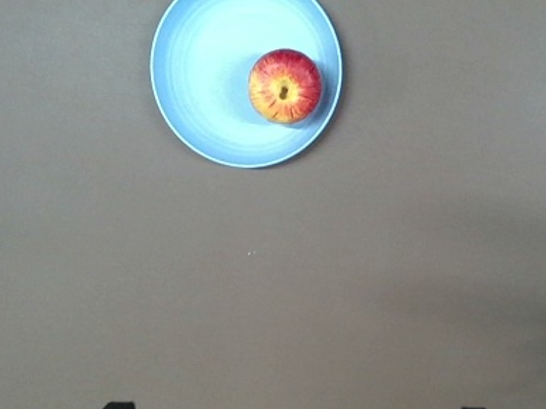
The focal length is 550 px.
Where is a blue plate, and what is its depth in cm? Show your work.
Pixel: (236, 14)
Endpoints: (151, 68), (342, 68)
Size in the image = 342 - 151 = 191 px
True size ≈ 20.0 cm
Distance from the camera = focal length · true size / size in the image = 550 · 20.0 / 191 = 57.6 cm
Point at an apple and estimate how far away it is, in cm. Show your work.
Pixel: (287, 81)
Endpoints: (284, 48), (284, 123)
Size in the image = 123 - 48 = 75 px
True size ≈ 7.0 cm
Distance from the camera = focal length · true size / size in the image = 550 · 7.0 / 75 = 51.3 cm
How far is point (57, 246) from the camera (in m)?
0.632
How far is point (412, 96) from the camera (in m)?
0.585
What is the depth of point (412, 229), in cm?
61.3
